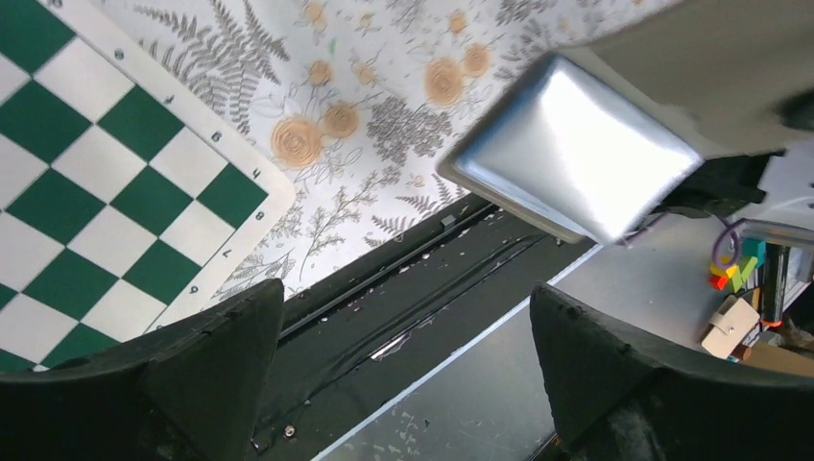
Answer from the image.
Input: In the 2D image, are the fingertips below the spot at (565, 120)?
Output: yes
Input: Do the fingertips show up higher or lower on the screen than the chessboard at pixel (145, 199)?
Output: lower
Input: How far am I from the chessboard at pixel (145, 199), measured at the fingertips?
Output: about 229 millimeters
